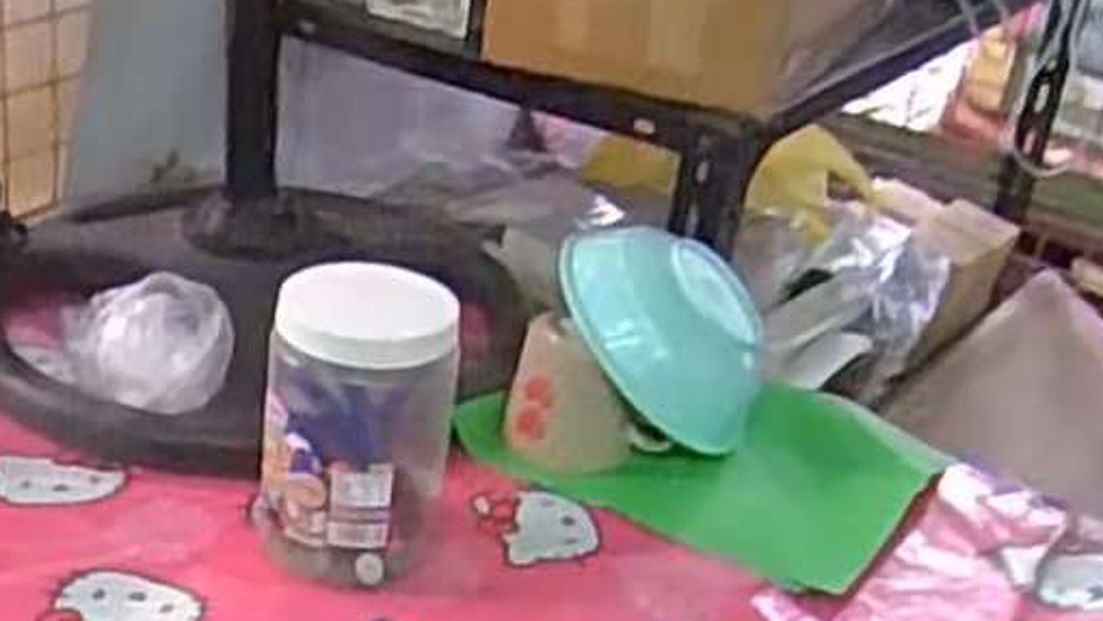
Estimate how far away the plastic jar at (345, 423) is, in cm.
87.1
